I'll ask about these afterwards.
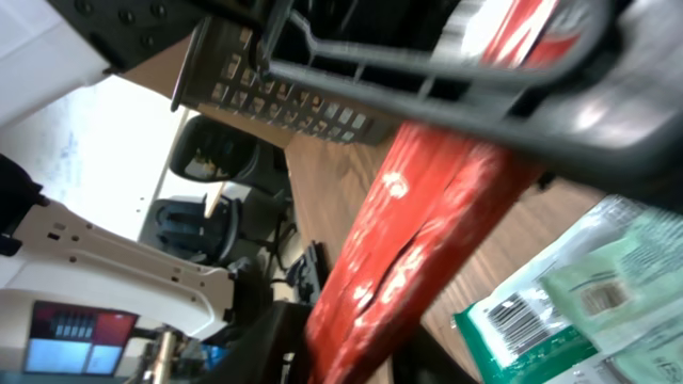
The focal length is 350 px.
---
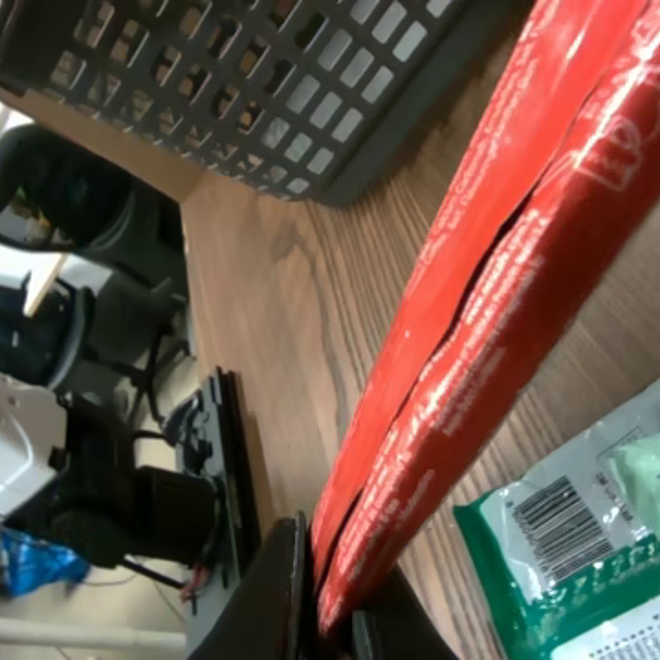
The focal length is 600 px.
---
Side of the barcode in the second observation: right.
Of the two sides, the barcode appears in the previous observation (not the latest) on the right.
